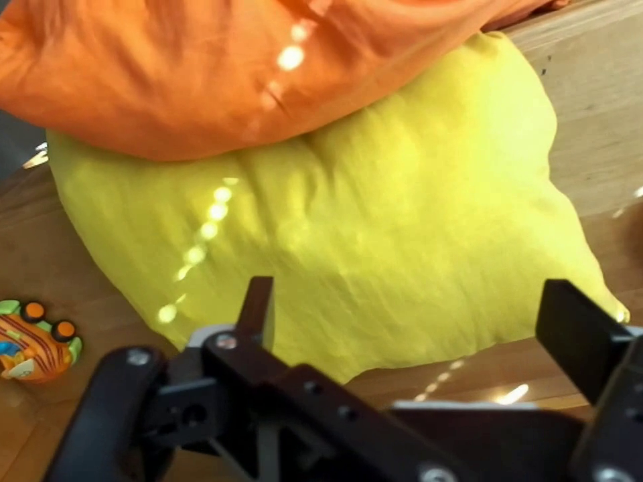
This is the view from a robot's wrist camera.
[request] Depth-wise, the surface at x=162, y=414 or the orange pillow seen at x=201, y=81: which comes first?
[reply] the surface at x=162, y=414
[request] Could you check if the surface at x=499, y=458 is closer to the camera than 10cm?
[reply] yep
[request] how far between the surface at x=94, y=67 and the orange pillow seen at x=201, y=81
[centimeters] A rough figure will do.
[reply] 7cm
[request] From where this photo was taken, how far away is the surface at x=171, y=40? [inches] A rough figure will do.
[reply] 11in
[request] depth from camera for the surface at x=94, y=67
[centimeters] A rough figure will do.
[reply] 30cm
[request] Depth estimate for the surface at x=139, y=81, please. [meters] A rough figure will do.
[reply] 0.30m
